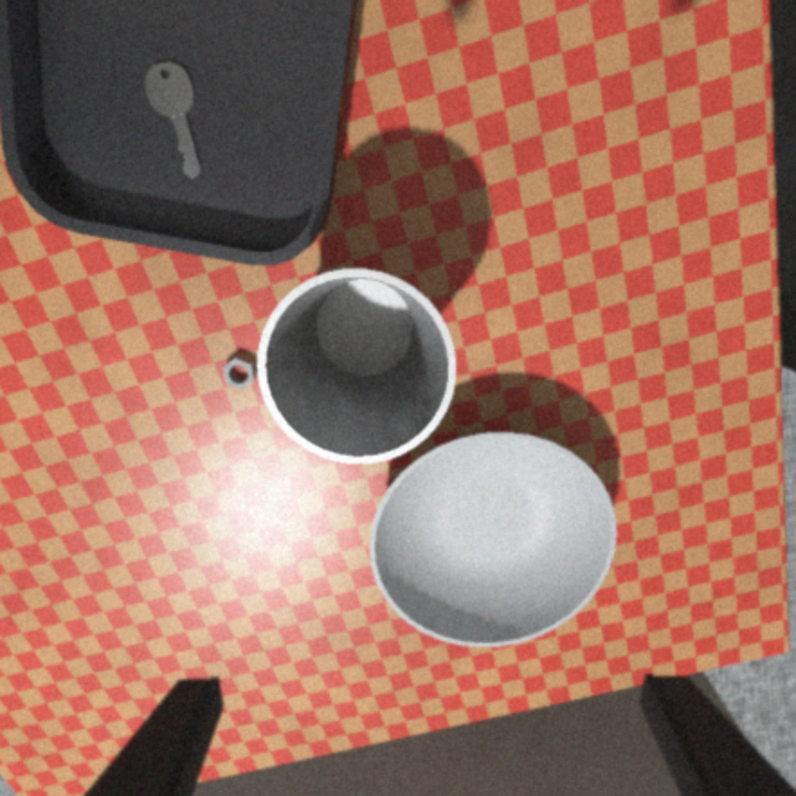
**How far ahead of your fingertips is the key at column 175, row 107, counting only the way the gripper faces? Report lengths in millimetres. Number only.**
256

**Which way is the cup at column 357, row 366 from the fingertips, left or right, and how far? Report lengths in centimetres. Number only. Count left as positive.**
+3.3

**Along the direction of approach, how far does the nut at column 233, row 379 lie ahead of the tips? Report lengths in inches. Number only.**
10.2

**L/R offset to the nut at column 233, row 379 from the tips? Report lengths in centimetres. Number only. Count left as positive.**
+10.3

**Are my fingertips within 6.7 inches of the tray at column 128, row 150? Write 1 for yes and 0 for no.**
0

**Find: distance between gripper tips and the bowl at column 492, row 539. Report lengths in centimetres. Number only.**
29.3

